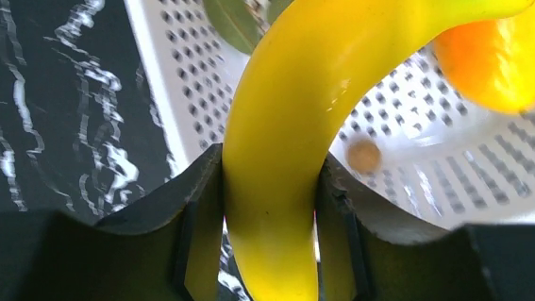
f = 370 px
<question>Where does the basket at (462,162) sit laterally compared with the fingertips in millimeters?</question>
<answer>right: 118 millimetres</answer>
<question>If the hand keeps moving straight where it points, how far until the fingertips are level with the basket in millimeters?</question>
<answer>41 millimetres</answer>
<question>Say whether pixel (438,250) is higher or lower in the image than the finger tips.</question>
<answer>lower</answer>
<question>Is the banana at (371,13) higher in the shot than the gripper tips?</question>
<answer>yes</answer>
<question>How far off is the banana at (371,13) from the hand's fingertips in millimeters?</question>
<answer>74 millimetres</answer>
